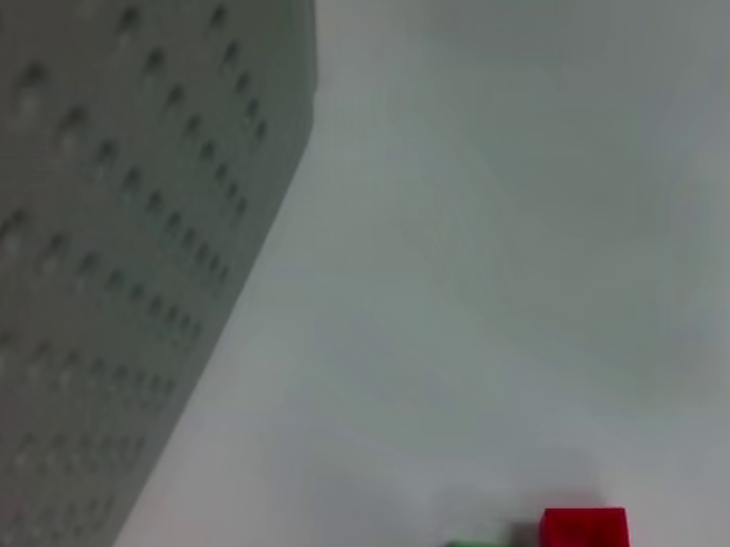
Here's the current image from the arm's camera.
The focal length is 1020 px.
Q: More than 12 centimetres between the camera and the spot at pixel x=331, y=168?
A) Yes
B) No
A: A
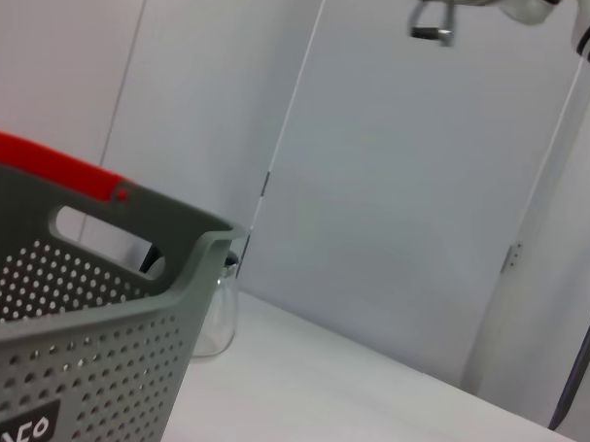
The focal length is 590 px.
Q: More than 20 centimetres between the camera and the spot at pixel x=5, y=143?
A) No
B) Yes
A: B
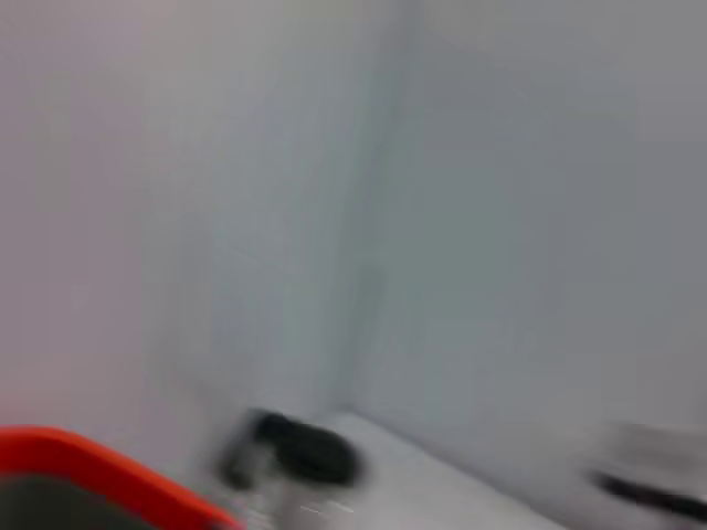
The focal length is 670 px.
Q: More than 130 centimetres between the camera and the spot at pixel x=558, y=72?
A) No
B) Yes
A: A
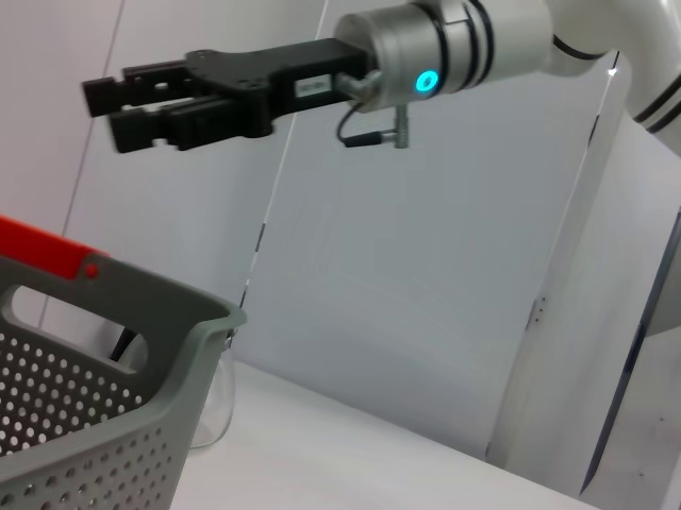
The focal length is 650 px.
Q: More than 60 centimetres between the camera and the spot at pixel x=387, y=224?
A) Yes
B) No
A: A
